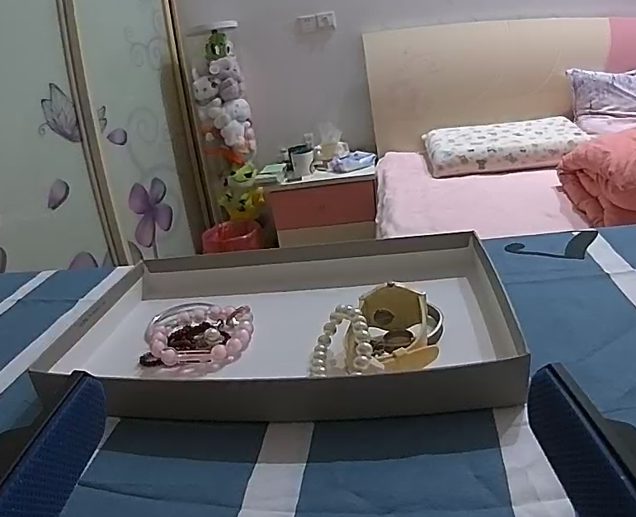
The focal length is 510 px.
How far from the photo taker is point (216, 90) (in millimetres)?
2123

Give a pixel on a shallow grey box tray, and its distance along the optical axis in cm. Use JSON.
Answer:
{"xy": [286, 401], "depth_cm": 28.1}

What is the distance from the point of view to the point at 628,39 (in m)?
1.87

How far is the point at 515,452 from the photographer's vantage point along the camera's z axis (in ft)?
0.77

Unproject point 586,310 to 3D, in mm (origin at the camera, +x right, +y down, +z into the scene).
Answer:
(202, 42, 346)

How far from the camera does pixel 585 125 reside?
186.8cm

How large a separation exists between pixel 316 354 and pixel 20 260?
1.21 metres

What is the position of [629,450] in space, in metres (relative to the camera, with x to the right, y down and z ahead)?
(0.052, 0.033, 0.069)

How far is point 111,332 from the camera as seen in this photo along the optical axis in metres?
0.42

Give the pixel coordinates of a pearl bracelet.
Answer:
[340,339]

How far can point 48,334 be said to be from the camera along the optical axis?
44.2 centimetres

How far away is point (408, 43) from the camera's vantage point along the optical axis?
2074mm

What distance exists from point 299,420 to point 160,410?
89 millimetres

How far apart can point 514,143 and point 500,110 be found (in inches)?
14.83

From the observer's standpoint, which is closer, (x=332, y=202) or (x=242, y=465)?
(x=242, y=465)

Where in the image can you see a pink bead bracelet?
(200, 339)

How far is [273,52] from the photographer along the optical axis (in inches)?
87.16

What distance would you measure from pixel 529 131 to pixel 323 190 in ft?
2.88

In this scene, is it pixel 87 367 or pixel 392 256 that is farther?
pixel 392 256

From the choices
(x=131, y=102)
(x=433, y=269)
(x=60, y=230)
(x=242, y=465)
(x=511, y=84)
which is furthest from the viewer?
(x=511, y=84)
